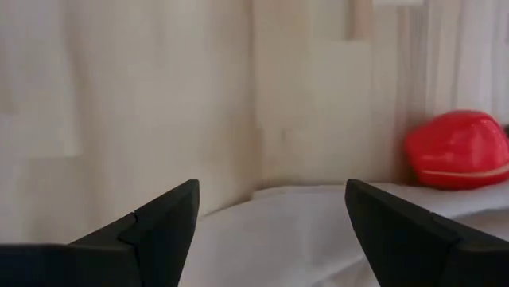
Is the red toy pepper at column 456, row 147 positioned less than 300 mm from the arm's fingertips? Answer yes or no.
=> Yes.
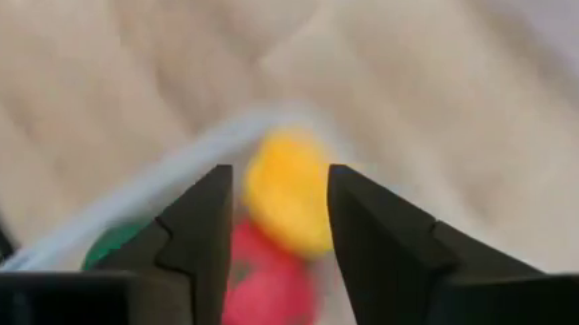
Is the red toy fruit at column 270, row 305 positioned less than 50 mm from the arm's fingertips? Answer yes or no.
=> No.
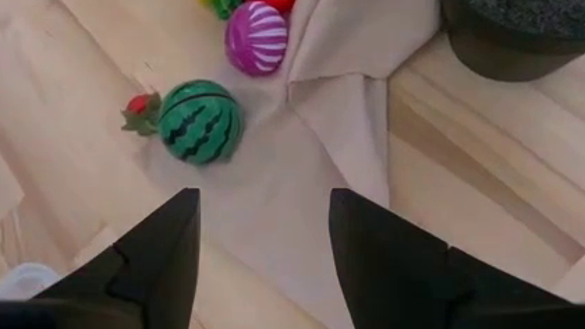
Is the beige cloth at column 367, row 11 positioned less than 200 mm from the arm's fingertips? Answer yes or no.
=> No.
